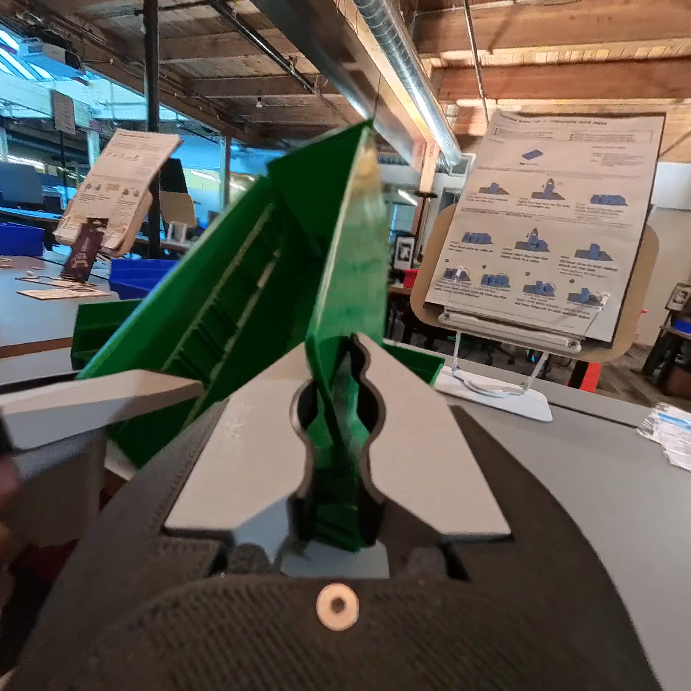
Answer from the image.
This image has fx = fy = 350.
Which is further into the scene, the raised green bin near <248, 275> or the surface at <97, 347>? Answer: Probably the surface at <97, 347>.
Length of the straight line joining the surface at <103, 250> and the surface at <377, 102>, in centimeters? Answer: Somewhere around 432.7 centimeters.
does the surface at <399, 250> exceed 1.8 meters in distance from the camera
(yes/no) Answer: yes
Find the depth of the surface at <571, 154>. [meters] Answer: That's 0.651 meters.
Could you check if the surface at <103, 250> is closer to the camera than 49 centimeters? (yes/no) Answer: no
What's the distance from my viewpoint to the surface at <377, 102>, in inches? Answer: Close to 171.2 inches.
